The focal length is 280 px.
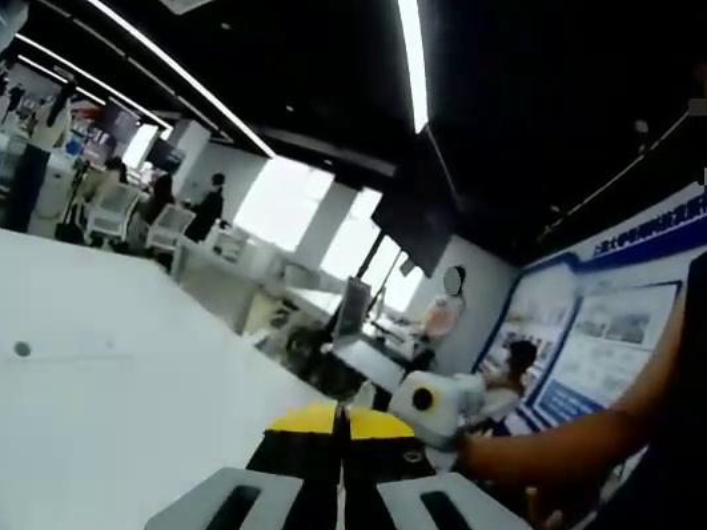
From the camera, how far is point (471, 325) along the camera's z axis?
4145 mm

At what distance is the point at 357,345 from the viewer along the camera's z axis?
1.09 metres

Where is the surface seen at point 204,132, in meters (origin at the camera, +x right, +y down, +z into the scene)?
(-3.191, -2.902, 4.994)

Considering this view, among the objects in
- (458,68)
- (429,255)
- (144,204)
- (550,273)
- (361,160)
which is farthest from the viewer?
(361,160)

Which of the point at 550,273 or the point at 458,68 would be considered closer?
the point at 458,68

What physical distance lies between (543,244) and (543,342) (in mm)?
1886

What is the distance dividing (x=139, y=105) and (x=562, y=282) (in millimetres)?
8068

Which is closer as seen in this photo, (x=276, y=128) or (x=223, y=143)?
(x=276, y=128)

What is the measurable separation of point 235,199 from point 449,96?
450.5cm

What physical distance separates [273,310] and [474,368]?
10.290 ft

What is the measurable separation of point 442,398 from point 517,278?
15.530ft

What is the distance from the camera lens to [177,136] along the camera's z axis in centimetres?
460.5

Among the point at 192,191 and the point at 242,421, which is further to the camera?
the point at 192,191

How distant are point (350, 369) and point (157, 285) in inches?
28.83

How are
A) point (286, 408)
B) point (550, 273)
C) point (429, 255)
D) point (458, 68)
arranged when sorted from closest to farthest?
point (286, 408), point (429, 255), point (458, 68), point (550, 273)

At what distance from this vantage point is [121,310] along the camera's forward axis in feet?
1.76

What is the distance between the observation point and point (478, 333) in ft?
13.44

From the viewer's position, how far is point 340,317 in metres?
0.91

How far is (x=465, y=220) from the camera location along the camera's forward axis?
14.112ft

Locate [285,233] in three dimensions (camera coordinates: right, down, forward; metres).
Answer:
(-1.238, -0.574, 5.041)

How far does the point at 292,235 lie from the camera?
197.73 inches

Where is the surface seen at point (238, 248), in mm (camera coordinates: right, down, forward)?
(-1819, -272, 4233)

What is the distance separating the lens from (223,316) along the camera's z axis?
1.01 meters
